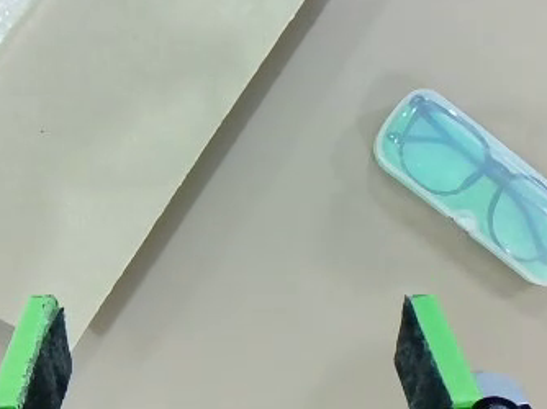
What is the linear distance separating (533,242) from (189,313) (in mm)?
224

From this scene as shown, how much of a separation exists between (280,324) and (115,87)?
0.579 ft

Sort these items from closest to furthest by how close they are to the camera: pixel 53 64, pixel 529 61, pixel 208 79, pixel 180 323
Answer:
pixel 53 64 < pixel 208 79 < pixel 180 323 < pixel 529 61

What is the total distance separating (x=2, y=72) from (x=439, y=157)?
262 millimetres

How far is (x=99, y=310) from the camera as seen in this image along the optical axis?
332 mm

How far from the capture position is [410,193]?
1.263 feet

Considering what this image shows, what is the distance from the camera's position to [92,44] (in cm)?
30.0

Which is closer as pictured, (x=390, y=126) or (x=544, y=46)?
(x=390, y=126)

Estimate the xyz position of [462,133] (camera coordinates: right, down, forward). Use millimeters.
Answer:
(121, -44, 364)

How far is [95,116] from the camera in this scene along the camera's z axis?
309 mm

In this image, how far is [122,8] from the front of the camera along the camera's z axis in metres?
0.303

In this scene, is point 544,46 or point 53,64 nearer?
point 53,64

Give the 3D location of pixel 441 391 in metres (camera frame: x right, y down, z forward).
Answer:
(0.034, 0.038, 0.113)

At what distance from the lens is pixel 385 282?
377 millimetres

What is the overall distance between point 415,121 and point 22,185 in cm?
23.8

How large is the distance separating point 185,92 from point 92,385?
19.4cm

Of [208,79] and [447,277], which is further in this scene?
[447,277]

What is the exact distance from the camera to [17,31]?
0.281 m

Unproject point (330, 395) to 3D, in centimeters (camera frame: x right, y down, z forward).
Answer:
(3.6, 12.3, 36.7)

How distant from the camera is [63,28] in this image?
0.951 ft

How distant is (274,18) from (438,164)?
136mm

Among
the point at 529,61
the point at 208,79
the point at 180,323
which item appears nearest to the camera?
the point at 208,79

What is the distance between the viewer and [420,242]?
38.2 centimetres
